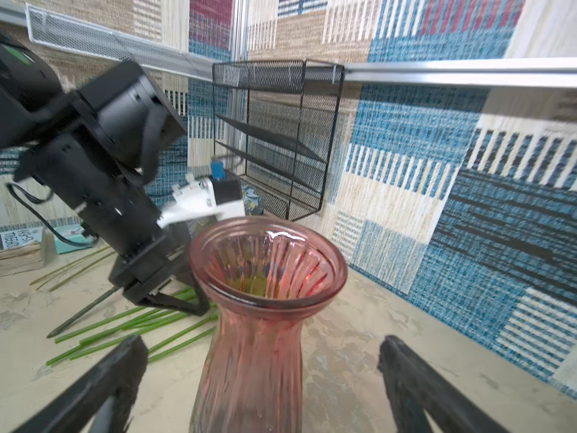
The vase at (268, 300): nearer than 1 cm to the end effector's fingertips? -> no
